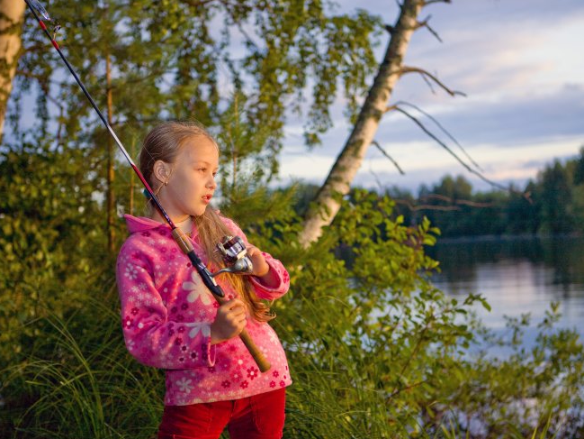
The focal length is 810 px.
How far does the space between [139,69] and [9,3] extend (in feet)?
3.50

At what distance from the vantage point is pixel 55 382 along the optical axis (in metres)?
4.48

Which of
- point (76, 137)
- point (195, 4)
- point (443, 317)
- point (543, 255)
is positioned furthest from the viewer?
point (543, 255)

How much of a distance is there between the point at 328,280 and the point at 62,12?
11.1 feet

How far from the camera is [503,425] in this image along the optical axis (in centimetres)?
679

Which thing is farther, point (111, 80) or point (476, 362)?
point (476, 362)

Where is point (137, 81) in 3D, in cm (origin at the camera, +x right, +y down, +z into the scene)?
(-115, -102, 598)

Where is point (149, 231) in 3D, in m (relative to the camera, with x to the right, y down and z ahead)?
(-0.44, 0.04, 2.48)

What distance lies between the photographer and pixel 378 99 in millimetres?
6622

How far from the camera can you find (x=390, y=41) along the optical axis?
22.2 feet

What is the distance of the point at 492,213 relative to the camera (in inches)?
2677

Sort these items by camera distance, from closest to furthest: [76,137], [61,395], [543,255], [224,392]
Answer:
[224,392], [61,395], [76,137], [543,255]

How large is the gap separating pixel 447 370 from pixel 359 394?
236 cm

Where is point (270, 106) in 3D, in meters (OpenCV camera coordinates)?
(-0.24, -1.24, 8.87)

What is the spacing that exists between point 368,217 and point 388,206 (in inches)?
12.2

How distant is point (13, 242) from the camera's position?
252 inches

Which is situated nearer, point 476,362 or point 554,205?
point 476,362

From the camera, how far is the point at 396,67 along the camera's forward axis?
263 inches

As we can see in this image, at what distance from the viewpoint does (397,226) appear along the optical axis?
595cm

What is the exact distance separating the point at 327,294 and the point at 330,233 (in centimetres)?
46

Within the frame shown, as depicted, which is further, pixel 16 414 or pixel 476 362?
pixel 476 362

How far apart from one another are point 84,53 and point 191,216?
4194mm

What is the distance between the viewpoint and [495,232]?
7475 centimetres
